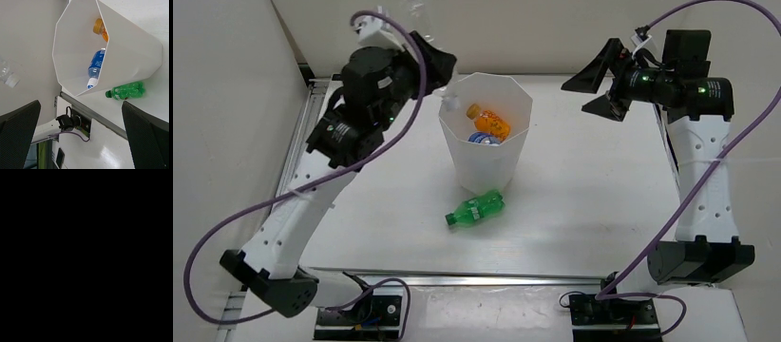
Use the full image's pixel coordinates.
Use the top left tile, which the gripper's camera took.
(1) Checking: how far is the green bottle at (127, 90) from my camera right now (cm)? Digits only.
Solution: 48.5
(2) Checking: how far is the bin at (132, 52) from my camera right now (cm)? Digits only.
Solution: 29.8
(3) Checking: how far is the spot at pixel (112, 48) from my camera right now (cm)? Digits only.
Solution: 25.2
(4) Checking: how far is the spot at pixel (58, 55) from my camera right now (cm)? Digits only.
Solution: 40.8
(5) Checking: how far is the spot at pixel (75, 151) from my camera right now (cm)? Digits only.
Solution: 88.2
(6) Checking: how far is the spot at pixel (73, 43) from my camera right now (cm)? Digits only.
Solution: 41.2
